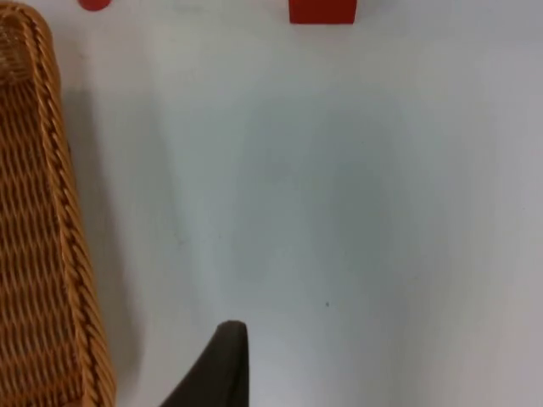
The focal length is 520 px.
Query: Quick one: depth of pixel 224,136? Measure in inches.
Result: About 15.2 in.
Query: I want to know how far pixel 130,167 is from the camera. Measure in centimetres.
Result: About 38.5 cm.
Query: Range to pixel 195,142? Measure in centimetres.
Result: About 38.6 cm.
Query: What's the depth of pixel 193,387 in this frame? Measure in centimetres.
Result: About 8.7 cm.
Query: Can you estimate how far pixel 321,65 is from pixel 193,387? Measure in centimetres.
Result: About 34.4 cm.
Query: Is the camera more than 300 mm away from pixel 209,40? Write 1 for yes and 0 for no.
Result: 1
